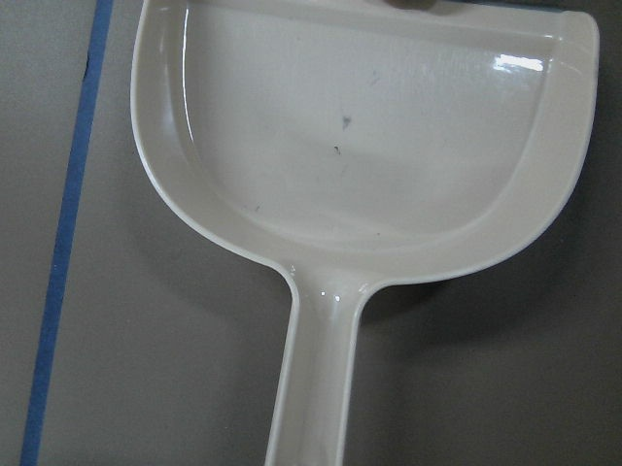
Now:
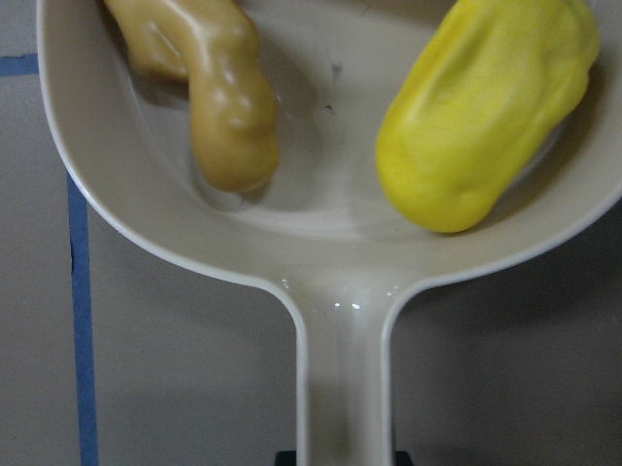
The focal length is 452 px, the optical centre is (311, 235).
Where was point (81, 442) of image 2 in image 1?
[59, 224]
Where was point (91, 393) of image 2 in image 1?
[79, 182]
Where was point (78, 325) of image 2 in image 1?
[79, 122]
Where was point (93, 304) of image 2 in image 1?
[98, 105]
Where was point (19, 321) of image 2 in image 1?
[26, 112]
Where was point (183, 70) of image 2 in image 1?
out of view
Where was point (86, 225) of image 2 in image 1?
[105, 40]
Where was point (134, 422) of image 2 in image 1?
[113, 211]
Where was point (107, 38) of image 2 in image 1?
out of view
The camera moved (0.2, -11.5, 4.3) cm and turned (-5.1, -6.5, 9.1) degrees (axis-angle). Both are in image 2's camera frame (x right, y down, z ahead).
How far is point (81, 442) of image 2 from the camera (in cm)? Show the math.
Match in image 1: (59, 224)
Lens distortion: small
Without the rotation = (59, 224) rotated by (5.1, 6.5, -9.1) degrees = (120, 219)
Shift in y = 219 - 442 = -223 px
Pixels from centre = 219 - 235 = -16 px
Depth = (focal length * move down - pixels from centre * move ahead) / shift = (452 * (-11.5) - (-16) * 4.3) / (-223) = (-5198 - (-68.8)) / (-223) = -5129.2 / (-223) = 23.0 cm
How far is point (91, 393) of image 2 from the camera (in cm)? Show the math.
Match in image 1: (79, 182)
Lens distortion: small
Without the rotation = (79, 182) rotated by (5.1, 6.5, -9.1) degrees = (130, 177)
Shift in y = 177 - 393 = -216 px
Pixels from centre = 177 - 235 = -58 px
Depth = (focal length * move down - pixels from centre * move ahead) / shift = (452 * (-11.5) - (-58) * 4.3) / (-216) = (-5198 - (-249.4)) / (-216) = -4948.6 / (-216) = 22.9 cm
